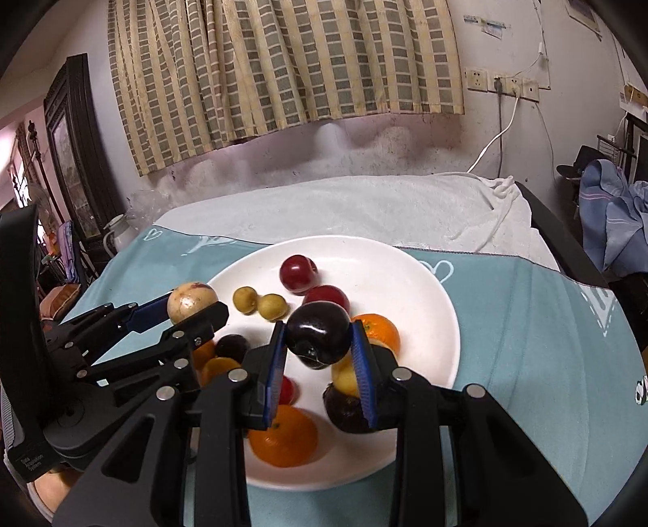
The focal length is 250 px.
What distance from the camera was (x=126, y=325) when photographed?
0.128 meters

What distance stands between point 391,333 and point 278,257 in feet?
0.553

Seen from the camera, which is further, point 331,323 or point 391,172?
point 391,172

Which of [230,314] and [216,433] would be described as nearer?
[216,433]

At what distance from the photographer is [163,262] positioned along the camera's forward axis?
0.384m

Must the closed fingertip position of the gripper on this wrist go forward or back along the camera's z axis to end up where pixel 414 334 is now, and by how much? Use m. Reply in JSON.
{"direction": "forward", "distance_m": 0.060}

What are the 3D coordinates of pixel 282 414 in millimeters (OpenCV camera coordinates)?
(-24, 92, 133)

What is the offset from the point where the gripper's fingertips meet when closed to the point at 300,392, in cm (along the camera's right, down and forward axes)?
(-1.7, 6.3, 4.8)

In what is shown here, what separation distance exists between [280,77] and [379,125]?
39.0cm

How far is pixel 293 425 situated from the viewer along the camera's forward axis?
0.127 meters

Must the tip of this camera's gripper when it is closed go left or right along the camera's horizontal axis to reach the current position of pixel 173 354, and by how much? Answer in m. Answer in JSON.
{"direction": "left", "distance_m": 0.074}

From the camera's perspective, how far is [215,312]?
0.150 metres

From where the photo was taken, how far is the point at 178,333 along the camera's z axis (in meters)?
0.113

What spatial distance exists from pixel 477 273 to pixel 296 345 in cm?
19.7

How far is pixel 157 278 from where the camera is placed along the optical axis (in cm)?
34.9

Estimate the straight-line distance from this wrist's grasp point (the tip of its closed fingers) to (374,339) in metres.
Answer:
0.046

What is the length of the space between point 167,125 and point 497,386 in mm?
1280

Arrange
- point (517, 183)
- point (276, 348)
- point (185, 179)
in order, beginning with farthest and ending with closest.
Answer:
point (185, 179) → point (517, 183) → point (276, 348)

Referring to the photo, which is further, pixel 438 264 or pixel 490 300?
pixel 438 264

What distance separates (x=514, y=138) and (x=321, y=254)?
94.2cm

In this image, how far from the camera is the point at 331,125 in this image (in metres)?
0.819

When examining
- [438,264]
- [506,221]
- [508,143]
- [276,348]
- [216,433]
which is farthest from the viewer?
[508,143]

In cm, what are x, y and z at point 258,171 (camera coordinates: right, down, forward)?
(-26.5, -40.0, 99.0)

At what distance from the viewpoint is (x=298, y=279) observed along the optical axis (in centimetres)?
24.1

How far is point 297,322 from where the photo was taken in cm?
11.0

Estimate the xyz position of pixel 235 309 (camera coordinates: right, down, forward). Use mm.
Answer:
(-93, 49, 260)

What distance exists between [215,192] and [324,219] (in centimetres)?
89.9
